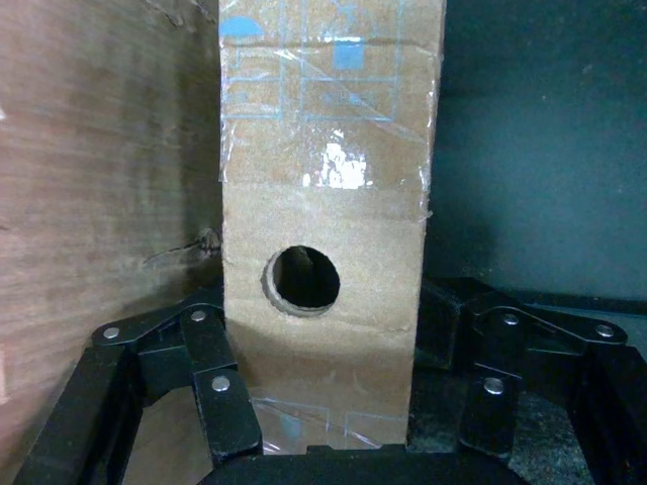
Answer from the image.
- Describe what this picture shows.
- A brown cardboard piece with a round hole and clear tape sits between the black fingers of a gripper, with a wood-like brown surface on the left and a dark green surface on the right.
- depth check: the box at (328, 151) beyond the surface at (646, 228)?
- nope
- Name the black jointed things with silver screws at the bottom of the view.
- They are the fingers of a gripper.
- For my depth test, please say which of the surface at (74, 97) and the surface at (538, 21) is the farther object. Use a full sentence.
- Seen from the camera, of the surface at (74, 97) and the surface at (538, 21) the further one is the surface at (538, 21).
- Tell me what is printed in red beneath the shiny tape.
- The printing is blue, not red.
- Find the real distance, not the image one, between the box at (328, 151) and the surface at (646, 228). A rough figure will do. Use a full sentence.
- Going straight from the box at (328, 151) to the surface at (646, 228) covers 14 centimetres.
